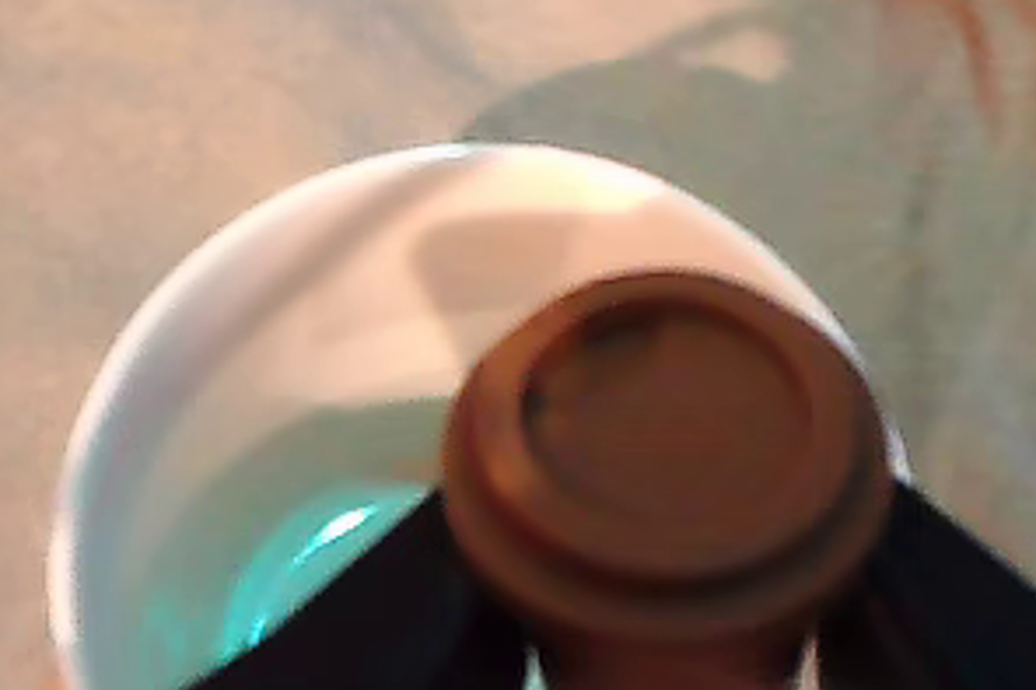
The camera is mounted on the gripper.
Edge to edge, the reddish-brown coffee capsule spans 0.026 metres.
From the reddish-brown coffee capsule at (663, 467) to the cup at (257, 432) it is 0.086 metres.
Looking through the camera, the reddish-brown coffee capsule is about 0.097 metres away.
